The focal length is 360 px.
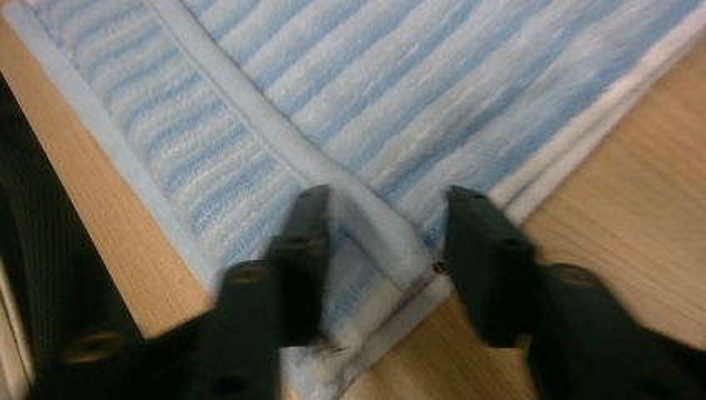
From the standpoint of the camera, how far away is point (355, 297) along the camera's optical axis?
0.349ft

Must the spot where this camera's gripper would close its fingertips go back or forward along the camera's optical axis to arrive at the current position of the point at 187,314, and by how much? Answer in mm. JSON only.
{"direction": "forward", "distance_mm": 21}

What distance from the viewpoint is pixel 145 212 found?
150 millimetres

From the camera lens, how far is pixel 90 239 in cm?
15.6

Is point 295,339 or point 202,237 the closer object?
point 295,339

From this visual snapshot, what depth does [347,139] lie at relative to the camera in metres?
0.131

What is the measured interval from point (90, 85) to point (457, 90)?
16.9cm

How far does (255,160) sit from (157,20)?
4.02 inches

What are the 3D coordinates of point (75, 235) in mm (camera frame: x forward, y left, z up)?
(159, 122, -15)

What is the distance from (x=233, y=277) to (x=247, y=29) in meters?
0.136

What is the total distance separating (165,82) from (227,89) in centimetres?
3.3

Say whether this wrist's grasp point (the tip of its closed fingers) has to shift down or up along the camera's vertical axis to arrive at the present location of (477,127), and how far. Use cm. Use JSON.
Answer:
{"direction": "up", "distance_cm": 3.3}

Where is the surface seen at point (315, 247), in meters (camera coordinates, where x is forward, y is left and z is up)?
(0.078, 0.008, -0.010)

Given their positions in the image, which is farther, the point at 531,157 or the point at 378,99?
the point at 378,99

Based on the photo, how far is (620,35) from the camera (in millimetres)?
133

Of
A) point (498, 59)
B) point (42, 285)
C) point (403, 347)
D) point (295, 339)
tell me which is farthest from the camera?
point (42, 285)

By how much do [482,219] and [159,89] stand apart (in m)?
0.154

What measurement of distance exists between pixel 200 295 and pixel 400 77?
0.109 metres

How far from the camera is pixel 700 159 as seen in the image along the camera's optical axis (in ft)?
0.390

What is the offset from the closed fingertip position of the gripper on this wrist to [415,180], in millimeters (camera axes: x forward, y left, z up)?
(5, -12, 15)

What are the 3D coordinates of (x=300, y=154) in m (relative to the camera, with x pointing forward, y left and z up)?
(0.132, 0.019, 0.017)

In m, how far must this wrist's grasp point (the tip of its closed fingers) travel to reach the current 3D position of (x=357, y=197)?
0.013

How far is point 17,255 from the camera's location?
16.1cm

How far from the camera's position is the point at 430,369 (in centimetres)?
11.7

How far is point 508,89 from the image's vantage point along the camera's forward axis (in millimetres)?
123

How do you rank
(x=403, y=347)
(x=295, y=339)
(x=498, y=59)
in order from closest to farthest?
(x=295, y=339) → (x=403, y=347) → (x=498, y=59)

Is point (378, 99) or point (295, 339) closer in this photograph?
point (295, 339)
